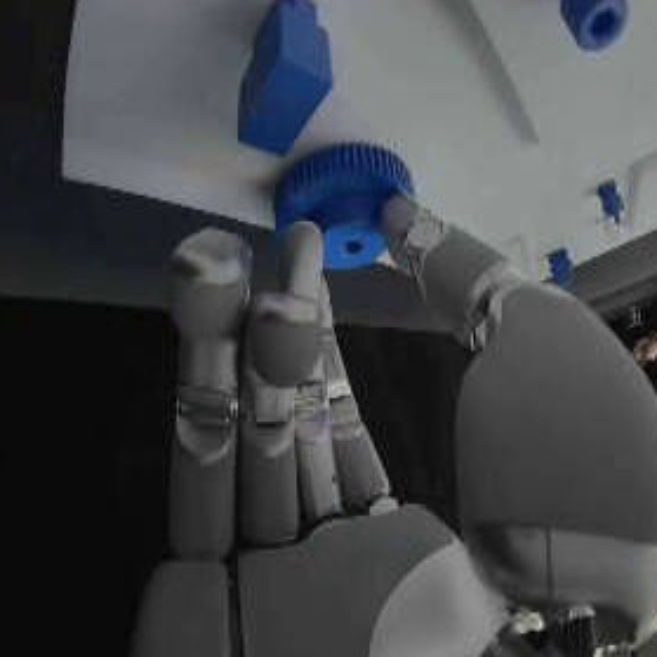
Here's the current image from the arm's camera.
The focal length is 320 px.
Q1. Next, the distance between the point at column 337, row 163 and the point at column 632, row 83. (Unit: mm)
A1. 110 millimeters

Q2. Checking: how far is the point at column 648, row 215 from my camera right now (mm)?
A2. 161 millimeters

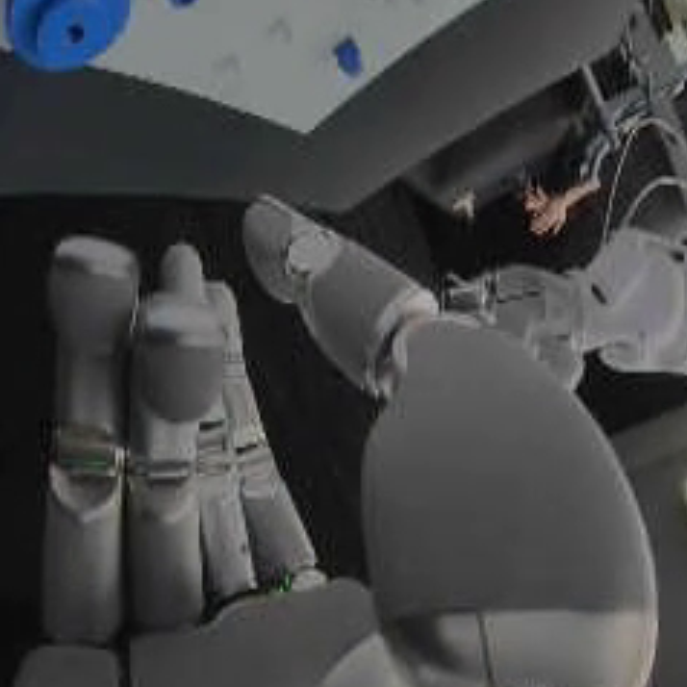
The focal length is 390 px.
Q3. Next, the distance between the point at column 131, row 30 and the point at column 93, row 154. (Unit: mm)
A3. 116 millimeters

Q4. Checking: how far is the point at column 131, row 30 from my camera right now (mm)?
A4. 171 millimeters

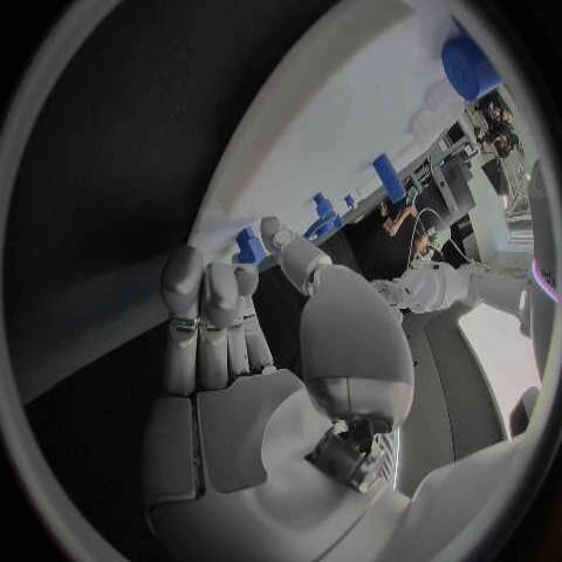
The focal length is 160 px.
Q5. Next, the distance between the point at column 238, row 422 and the point at column 180, row 376. (Unit: mm)
A5. 36 millimeters

Q6. Checking: how far is the point at column 384, row 171 from my camera right now (mm)?
A6. 105 millimeters

